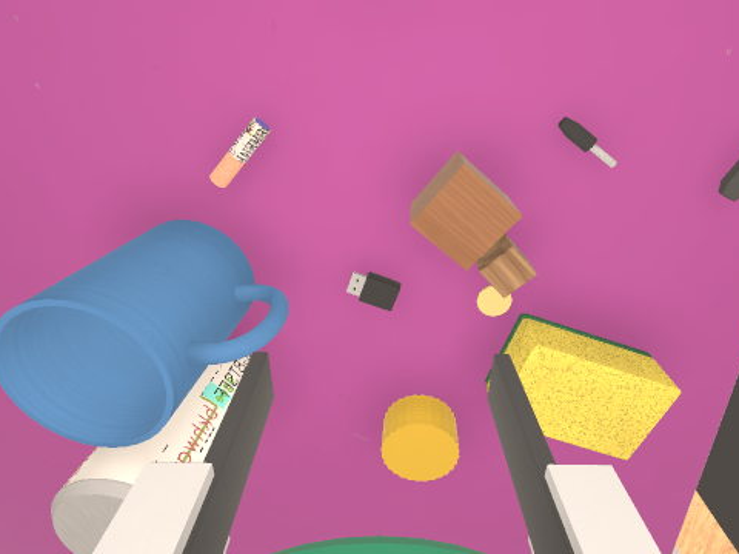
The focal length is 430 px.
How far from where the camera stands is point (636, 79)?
211 millimetres

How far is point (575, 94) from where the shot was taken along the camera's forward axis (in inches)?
8.55

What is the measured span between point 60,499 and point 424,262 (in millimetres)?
216

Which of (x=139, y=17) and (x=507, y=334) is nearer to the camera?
(x=139, y=17)

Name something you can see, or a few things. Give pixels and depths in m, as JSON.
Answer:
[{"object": "mug", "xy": [151, 302], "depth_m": 0.194}, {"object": "cube", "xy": [505, 266], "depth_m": 0.236}, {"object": "plug", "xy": [374, 290], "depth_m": 0.265}, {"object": "block", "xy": [462, 211], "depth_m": 0.209}, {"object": "battery", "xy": [239, 153], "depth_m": 0.238}, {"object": "coin", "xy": [493, 302], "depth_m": 0.270}]

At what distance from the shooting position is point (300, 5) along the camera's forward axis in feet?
0.702

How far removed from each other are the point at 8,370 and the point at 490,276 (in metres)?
0.236

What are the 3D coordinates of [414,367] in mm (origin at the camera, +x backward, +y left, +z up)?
(-299, -32, -63)

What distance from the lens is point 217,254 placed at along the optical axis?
0.824 feet

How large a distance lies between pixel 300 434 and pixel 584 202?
0.260 m

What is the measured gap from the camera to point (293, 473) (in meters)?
0.355

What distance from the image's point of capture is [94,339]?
24.6 centimetres

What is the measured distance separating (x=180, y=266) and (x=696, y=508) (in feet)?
5.743

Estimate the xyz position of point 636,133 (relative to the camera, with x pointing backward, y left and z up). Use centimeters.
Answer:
(-22.2, -14.2, 7.6)

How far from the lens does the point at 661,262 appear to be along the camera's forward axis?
0.819 ft

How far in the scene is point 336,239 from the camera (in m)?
0.264
